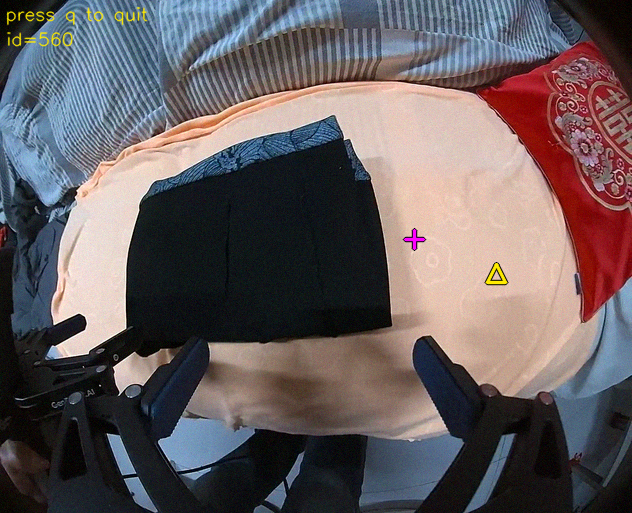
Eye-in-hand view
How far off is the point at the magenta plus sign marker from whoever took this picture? 23cm
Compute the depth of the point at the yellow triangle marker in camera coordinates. 20cm
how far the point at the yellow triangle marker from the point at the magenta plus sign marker 10cm
